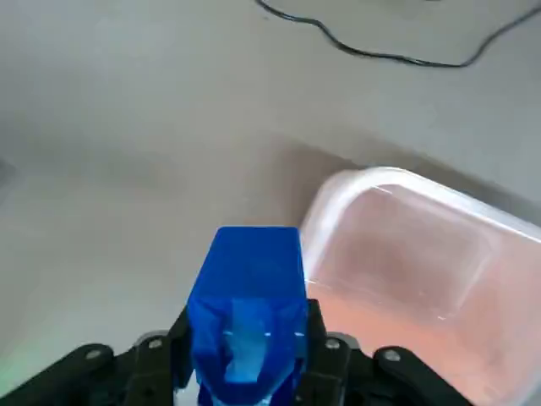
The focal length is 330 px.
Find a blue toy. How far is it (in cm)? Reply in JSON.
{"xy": [248, 308], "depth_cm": 11.8}
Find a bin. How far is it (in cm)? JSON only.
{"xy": [423, 271], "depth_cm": 49.6}
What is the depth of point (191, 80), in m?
0.403
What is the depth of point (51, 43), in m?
0.382
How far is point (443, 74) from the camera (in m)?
0.419
